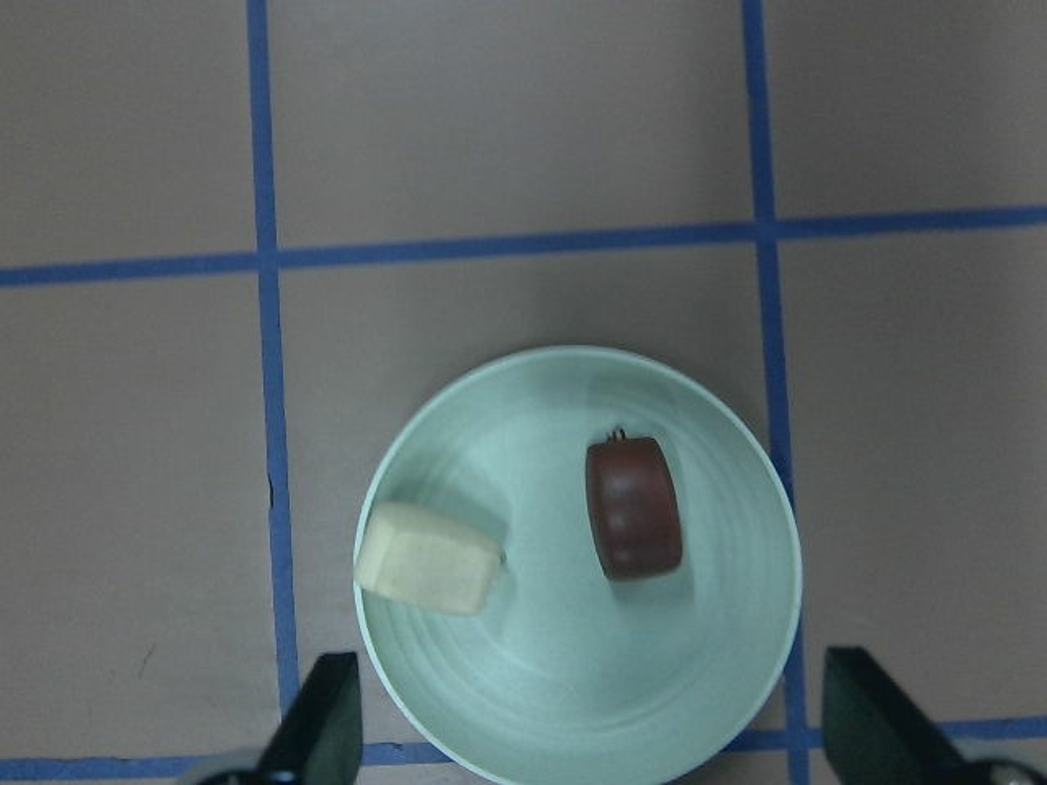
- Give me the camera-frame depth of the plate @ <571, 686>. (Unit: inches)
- 14.2 inches
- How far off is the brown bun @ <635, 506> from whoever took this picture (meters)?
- 0.321 meters
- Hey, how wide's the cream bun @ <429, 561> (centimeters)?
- 4.0 centimeters
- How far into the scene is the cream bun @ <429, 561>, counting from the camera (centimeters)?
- 32.1 centimeters
